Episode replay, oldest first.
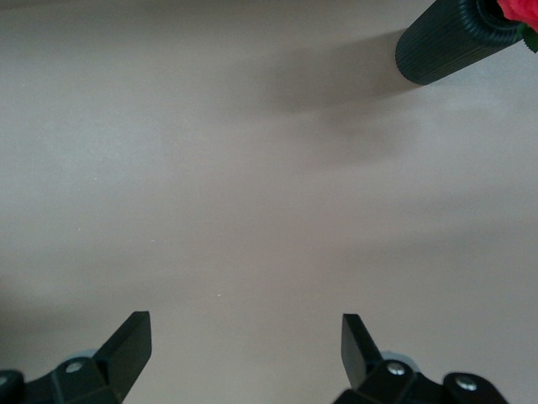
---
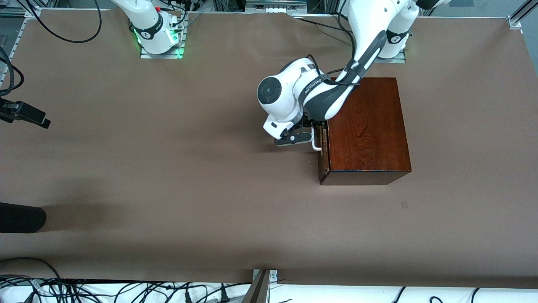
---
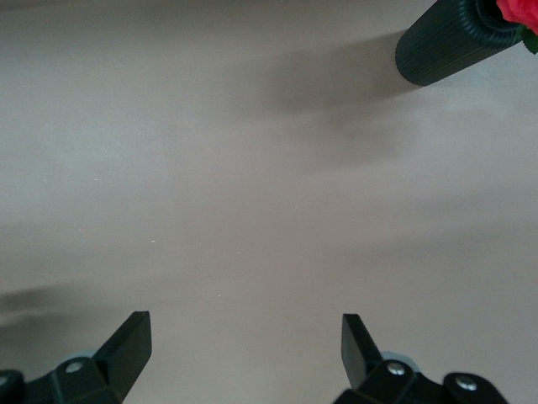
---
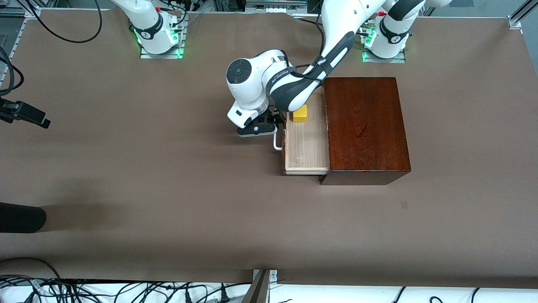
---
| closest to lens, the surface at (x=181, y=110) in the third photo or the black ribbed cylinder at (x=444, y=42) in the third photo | black ribbed cylinder at (x=444, y=42) in the third photo |
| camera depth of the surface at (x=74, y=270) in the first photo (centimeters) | 58 |
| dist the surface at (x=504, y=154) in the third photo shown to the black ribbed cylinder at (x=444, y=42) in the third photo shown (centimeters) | 27 |
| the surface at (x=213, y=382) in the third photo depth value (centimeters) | 61 |
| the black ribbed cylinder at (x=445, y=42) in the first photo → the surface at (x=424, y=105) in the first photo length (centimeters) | 15 |
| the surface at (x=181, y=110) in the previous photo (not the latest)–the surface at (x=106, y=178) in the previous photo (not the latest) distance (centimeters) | 18 |
